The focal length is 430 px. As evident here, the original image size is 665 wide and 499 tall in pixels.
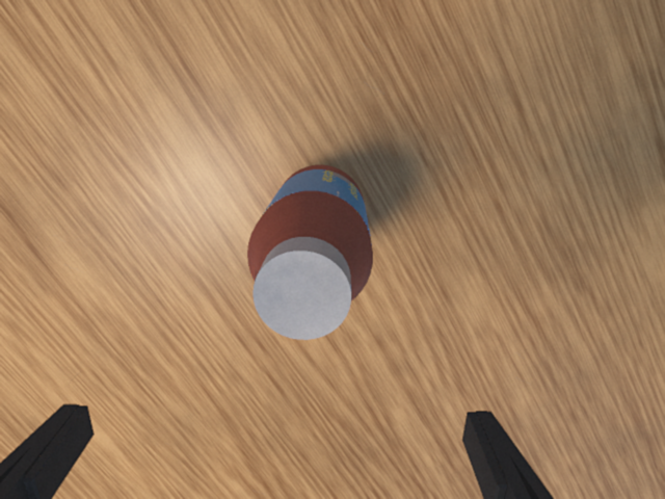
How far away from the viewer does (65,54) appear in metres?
0.208

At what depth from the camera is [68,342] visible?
263 millimetres

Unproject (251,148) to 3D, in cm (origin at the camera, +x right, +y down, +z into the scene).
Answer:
(-4.1, -5.2, 22.0)

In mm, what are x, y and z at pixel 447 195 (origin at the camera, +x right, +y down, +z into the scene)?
(60, -28, 226)

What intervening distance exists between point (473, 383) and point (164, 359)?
0.623 feet

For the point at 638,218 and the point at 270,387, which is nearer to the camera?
the point at 638,218

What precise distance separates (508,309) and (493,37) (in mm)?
143

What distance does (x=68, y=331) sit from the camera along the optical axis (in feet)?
0.854

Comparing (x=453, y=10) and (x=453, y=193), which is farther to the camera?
(x=453, y=193)

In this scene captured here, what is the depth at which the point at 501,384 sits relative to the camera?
0.265 m

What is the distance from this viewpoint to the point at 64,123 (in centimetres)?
21.9

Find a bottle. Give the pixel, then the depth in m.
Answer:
[311,253], 0.127 m

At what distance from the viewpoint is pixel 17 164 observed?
0.744 ft

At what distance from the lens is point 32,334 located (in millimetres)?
262

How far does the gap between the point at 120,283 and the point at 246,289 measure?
7.3cm

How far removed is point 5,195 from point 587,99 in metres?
0.303

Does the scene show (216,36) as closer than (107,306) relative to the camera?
Yes

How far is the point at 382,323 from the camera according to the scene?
253 millimetres
